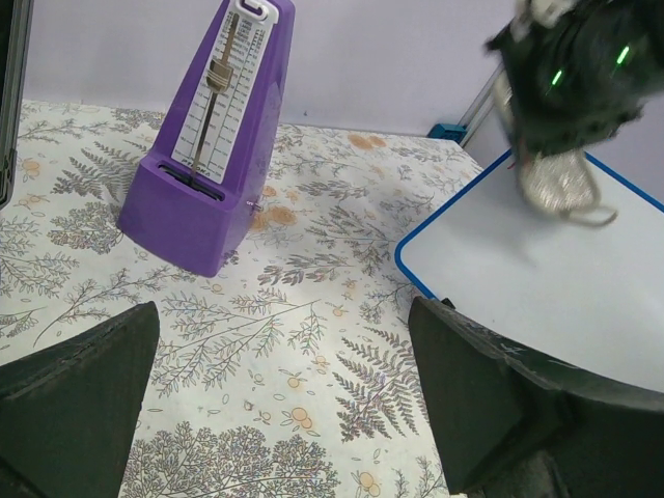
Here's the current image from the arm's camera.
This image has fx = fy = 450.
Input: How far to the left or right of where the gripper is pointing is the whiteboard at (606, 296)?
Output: Approximately 28.0 centimeters to the right.
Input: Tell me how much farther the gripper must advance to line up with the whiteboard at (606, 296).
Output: Approximately 14.0 centimeters.
